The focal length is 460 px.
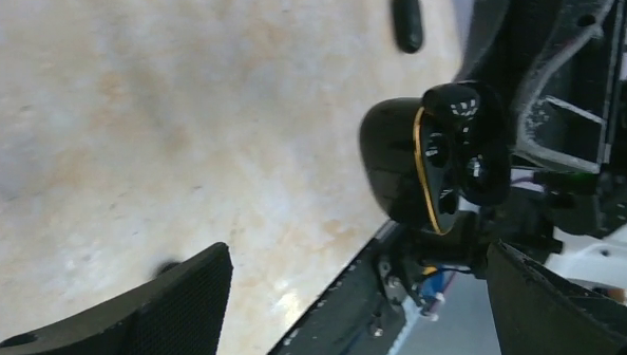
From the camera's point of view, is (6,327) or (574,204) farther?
(574,204)

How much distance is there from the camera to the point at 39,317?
0.733ft

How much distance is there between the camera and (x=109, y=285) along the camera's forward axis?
0.816ft

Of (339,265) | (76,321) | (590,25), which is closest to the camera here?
(76,321)

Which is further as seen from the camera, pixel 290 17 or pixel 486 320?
pixel 486 320

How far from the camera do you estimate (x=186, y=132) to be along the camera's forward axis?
0.946 ft

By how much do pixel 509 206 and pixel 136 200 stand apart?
0.332 m

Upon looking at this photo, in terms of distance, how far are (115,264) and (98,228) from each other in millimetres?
21

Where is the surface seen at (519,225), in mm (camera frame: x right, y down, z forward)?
(195, 45, 411)

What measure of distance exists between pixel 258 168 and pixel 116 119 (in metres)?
0.105

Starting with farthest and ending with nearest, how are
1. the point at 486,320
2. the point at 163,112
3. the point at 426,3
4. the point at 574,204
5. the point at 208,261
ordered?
the point at 486,320
the point at 426,3
the point at 574,204
the point at 163,112
the point at 208,261

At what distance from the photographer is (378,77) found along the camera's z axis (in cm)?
46.6

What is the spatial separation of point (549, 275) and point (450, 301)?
525mm

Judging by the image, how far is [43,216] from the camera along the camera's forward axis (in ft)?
0.743

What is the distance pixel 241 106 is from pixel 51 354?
269 mm

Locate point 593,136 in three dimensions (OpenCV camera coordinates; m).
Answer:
(0.128, -0.019, 0.197)

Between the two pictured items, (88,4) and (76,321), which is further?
(88,4)

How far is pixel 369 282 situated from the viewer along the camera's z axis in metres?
0.442

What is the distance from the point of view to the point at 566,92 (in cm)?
19.6

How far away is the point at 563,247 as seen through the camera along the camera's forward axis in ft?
1.281

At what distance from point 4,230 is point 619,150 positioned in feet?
1.149

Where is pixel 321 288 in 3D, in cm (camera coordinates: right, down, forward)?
(0.8, 9.6, 38.9)

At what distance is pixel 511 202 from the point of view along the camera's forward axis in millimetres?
428
